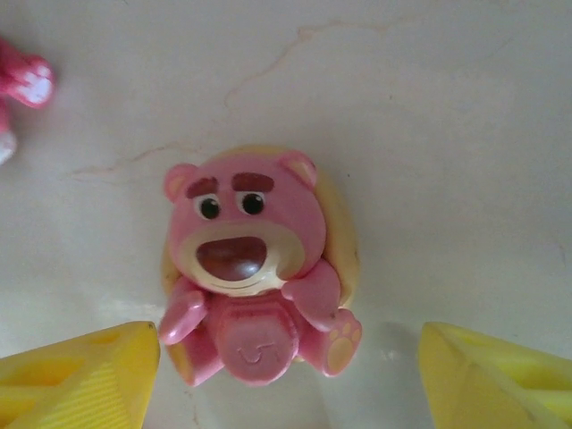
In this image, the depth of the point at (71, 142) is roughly 11 cm.
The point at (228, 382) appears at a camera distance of 12 cm.
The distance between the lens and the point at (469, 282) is 10 cm.
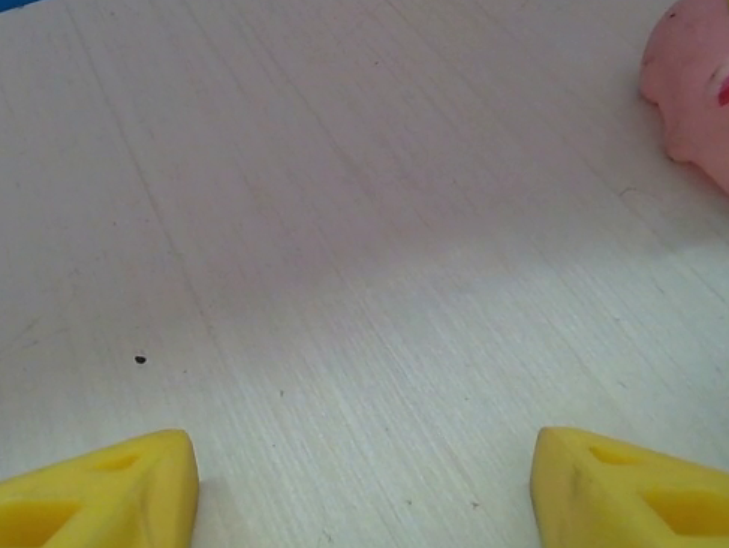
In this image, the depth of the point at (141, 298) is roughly 11 cm.
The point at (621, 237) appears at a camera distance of 12 cm.
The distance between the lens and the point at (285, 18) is 16 cm.
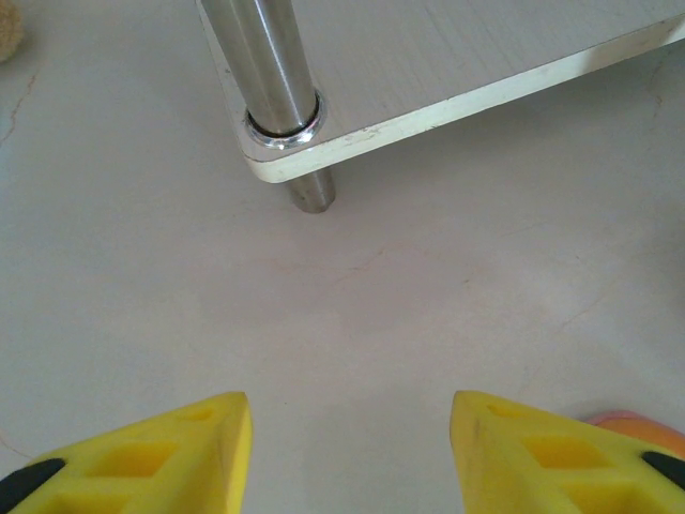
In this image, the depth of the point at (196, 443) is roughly 7 cm.
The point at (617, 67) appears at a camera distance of 23 cm.
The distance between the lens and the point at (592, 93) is 22 cm.
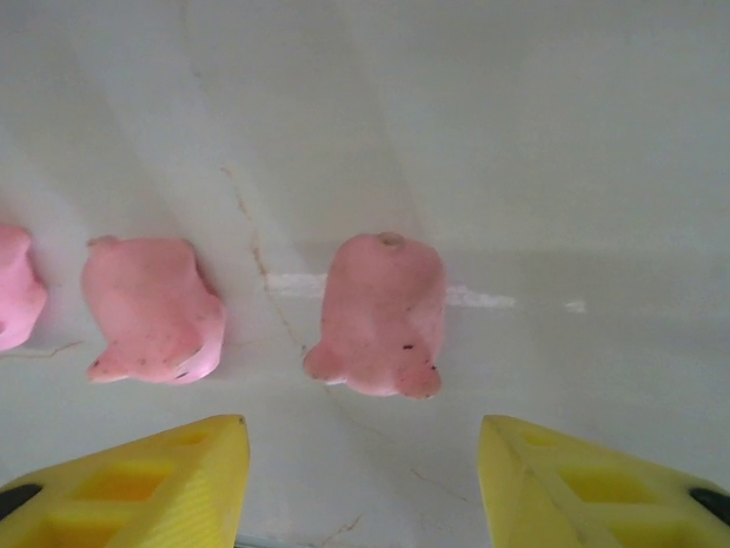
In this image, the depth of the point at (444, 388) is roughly 14 cm.
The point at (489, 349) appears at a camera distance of 13 cm.
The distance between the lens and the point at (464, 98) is 11 cm.
